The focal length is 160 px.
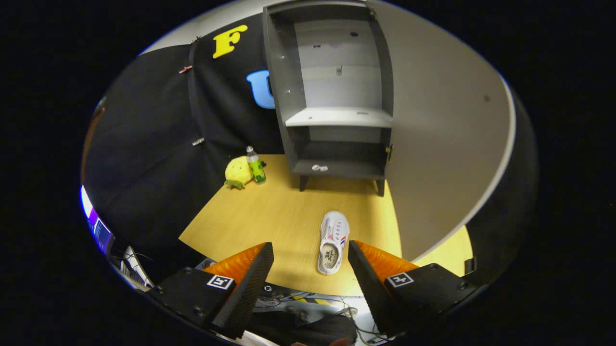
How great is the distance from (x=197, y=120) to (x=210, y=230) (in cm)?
81.5

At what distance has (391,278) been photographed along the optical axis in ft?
0.206

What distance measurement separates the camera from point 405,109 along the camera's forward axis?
0.291 meters

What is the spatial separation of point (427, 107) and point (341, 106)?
19.86 inches

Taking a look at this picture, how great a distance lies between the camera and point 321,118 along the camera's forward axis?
0.482 metres

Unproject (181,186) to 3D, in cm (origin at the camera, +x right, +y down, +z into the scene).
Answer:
(-81.4, 5.3, 73.5)

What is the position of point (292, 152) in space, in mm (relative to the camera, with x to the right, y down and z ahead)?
(-70, -114, 574)

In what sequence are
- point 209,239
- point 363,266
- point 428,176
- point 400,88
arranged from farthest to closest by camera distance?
point 209,239 → point 400,88 → point 428,176 → point 363,266

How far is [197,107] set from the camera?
73.0 centimetres

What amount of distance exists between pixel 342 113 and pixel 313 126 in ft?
0.875

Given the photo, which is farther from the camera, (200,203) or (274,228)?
(200,203)

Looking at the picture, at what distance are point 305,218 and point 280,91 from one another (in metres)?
0.504

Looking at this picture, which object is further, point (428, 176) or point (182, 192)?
point (182, 192)

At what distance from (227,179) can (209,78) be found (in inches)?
30.34

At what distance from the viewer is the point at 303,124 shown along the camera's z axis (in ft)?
1.551

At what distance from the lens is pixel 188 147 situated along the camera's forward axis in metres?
0.765

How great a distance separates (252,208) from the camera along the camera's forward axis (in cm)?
62.3

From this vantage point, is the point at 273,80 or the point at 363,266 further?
the point at 273,80

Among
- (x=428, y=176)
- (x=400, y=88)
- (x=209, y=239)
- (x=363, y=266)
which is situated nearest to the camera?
(x=363, y=266)

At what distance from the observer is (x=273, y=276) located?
1.217 feet

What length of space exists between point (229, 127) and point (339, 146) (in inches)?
28.22

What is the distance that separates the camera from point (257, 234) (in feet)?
1.674

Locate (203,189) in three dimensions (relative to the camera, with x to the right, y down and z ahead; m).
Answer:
(-0.755, 0.079, 0.913)
